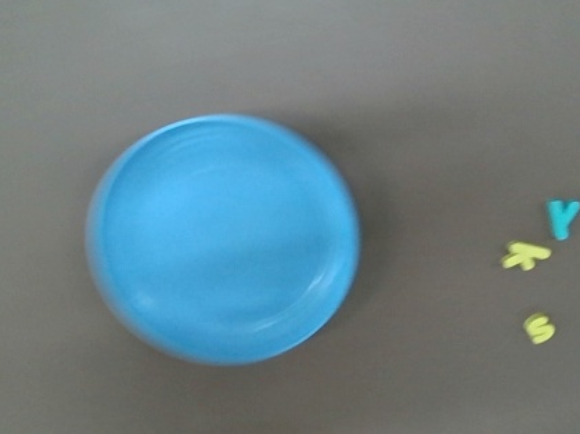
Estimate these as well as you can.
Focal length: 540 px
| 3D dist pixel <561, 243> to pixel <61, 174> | 40.3 centimeters |
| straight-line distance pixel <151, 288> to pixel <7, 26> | 21.3 centimeters |
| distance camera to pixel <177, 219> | 41.6 centimeters |
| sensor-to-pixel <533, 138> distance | 41.5 centimeters |
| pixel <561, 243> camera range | 44.0 centimeters |
